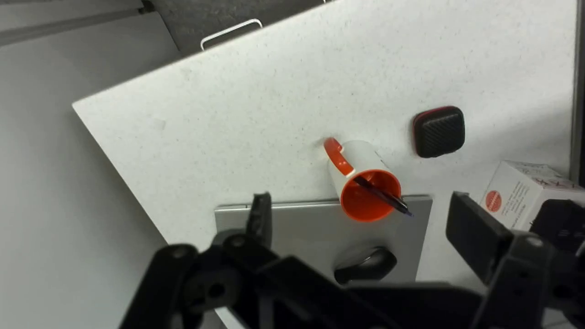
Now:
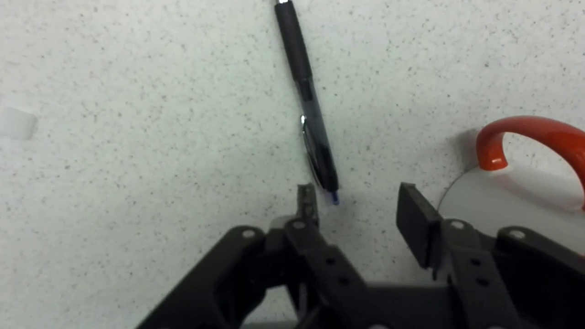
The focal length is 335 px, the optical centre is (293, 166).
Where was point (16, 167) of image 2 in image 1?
[157, 140]
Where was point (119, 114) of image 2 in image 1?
[197, 118]
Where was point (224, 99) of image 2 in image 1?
[240, 111]
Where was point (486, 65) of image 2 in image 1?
[352, 93]
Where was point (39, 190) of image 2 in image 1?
[166, 149]
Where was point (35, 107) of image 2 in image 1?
[164, 116]
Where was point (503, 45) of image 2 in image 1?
[359, 85]
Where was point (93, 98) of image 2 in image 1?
[187, 112]
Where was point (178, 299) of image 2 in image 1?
on the gripper
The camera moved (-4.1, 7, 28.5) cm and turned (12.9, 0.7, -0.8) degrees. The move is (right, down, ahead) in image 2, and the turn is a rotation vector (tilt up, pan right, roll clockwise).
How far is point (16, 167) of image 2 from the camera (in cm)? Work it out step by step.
Match in image 1: (157, 140)
Lens distortion: small
Without the rotation = (157, 140) rotated by (-12.9, -0.7, 0.8) degrees = (151, 214)
Parallax in x = 151 − 16 = 135 px
Pixels from centre = 151 − 293 = -142 px
Depth = (focal length × move right − pixels from centre × move ahead) / parallax = (335 × (-4.1) − (-142) × 28.5) / 135 = (-1373.5 − (-4047)) / 135 = 2673.5 / 135 = 19.8 cm
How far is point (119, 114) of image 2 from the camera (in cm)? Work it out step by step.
Match in image 1: (197, 118)
Lens distortion: small
Without the rotation = (197, 118) rotated by (-12.9, -0.7, 0.8) degrees = (193, 192)
Parallax in y = 192 − 114 = 78 px
Pixels from centre = 192 − 166 = 26 px
Depth = (focal length × move down − pixels from centre × move ahead) / parallax = (335 × 7 − 26 × 28.5) / 78 = (2345 − 741) / 78 = 1604 / 78 = 20.6 cm
